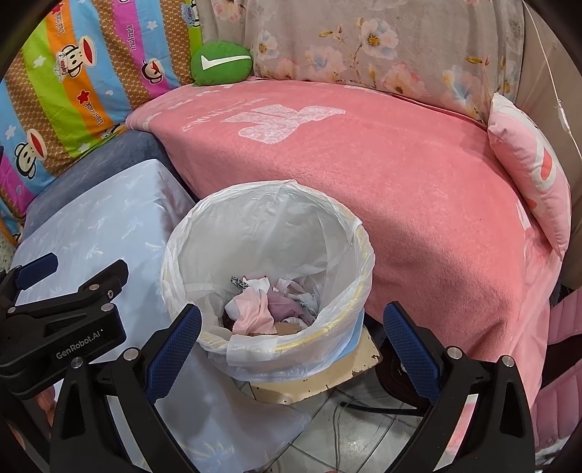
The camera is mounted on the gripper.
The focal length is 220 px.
1. Depth to pixel (x=322, y=99), please. Reply in plain English.
In camera coordinates, pixel (x=322, y=99) has a depth of 22.1 in.
2. Which of pixel (x=366, y=156) and pixel (x=438, y=271) is at the greater distance from the camera? Reply in plain English.
Looking at pixel (x=366, y=156) and pixel (x=438, y=271), the one further back is pixel (x=366, y=156).
3. How far does the camera sit from pixel (x=479, y=297)? Reply in plain English.
Pixel (x=479, y=297) appears at a camera distance of 7.9 in.
4. what is distance of pixel (x=414, y=248) to the camera
Reply in plain English.
The range from the camera to pixel (x=414, y=248) is 9.7 in.
5. Tell me the distance from the camera to pixel (x=146, y=197). Reply in plain English.
The distance from the camera to pixel (x=146, y=197) is 14.1 in.
6. Tell me the distance from the viewpoint to pixel (x=439, y=230). Reply in plain English.
The camera's distance to pixel (x=439, y=230) comes out to 9.2 in.
7. In the actual world, pixel (x=322, y=99) is how far from pixel (x=414, y=248)? Reply in plain English.
A straight line from pixel (x=322, y=99) to pixel (x=414, y=248) would be 21.2 in long.
